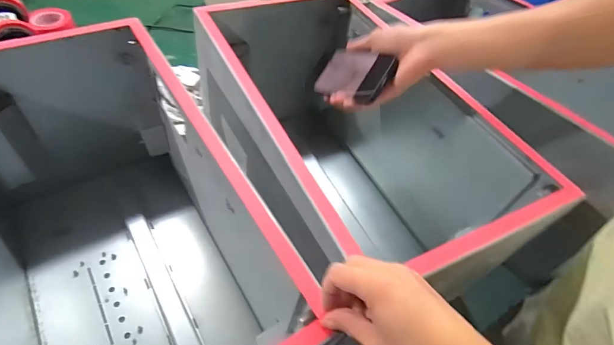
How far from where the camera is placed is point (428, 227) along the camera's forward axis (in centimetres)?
67.3

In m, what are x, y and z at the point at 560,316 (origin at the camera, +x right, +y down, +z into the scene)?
(0.311, 0.177, 0.464)

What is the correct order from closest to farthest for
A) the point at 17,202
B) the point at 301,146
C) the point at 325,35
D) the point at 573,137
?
the point at 573,137 < the point at 17,202 < the point at 325,35 < the point at 301,146

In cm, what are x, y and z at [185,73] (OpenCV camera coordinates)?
(-30.4, -24.7, 87.0)

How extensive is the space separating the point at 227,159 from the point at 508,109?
1.503ft

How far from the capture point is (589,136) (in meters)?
0.511

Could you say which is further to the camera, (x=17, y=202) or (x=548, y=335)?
(x=17, y=202)

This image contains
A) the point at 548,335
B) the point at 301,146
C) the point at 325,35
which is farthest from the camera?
the point at 301,146

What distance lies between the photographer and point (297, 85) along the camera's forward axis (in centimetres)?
75.2

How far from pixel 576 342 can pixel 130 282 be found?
2.041ft

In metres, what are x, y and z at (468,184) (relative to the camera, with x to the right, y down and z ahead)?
(0.252, 0.019, 0.576)

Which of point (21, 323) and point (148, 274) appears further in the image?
point (148, 274)

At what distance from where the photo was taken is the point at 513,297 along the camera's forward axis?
70.7 centimetres

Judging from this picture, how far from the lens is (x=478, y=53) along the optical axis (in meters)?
0.446

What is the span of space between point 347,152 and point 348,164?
0.035 metres

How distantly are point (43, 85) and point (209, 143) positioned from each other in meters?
0.485

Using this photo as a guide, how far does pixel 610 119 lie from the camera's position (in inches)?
29.89

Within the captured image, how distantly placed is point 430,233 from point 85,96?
0.751 m

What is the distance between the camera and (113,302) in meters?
0.563

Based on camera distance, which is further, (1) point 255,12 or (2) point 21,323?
(1) point 255,12

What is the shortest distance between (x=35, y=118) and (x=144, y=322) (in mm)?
389

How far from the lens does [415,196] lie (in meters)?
0.673

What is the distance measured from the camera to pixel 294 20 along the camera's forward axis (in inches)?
27.46
